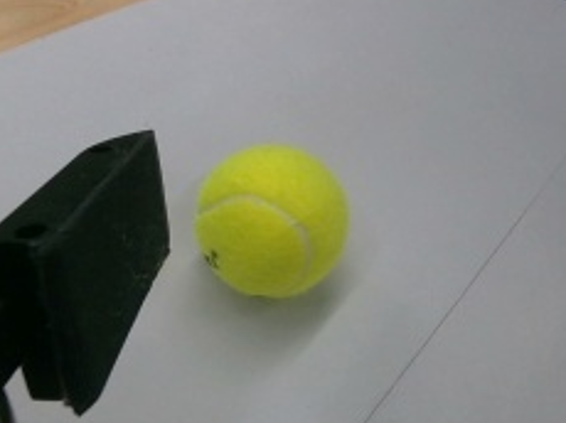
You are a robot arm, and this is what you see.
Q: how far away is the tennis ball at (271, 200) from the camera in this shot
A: 8.1 inches
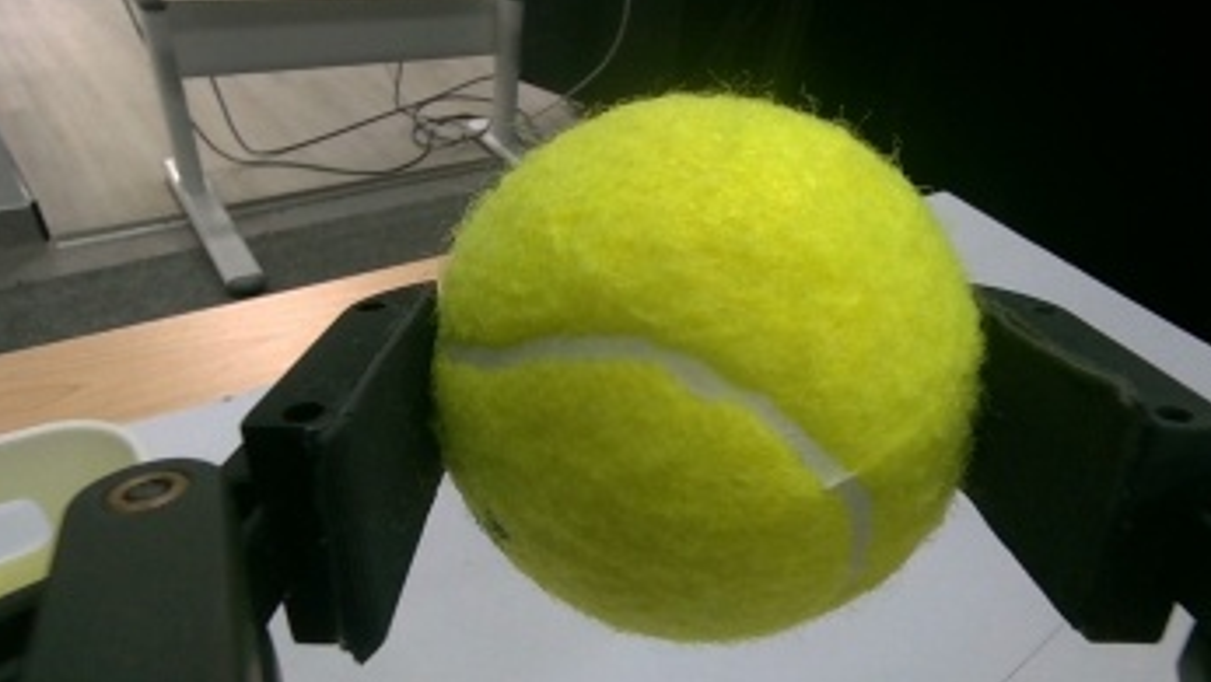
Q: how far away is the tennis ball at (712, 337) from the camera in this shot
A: 3.1 inches
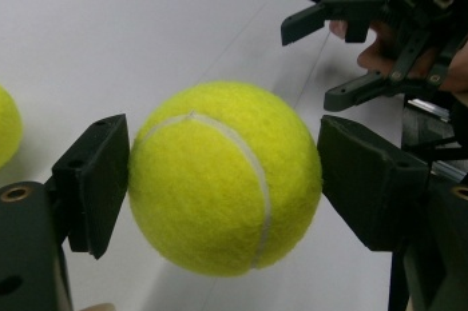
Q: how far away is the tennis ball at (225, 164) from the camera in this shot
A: 3.4 inches
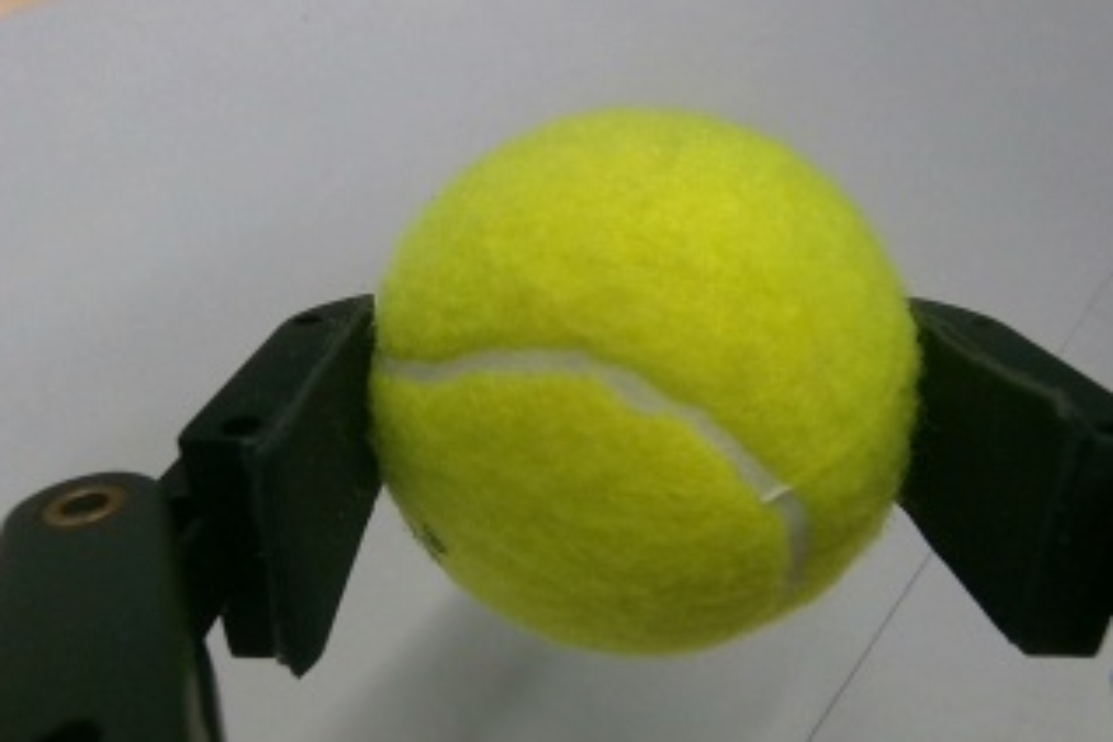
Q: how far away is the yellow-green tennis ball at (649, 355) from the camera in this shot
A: 3.1 inches
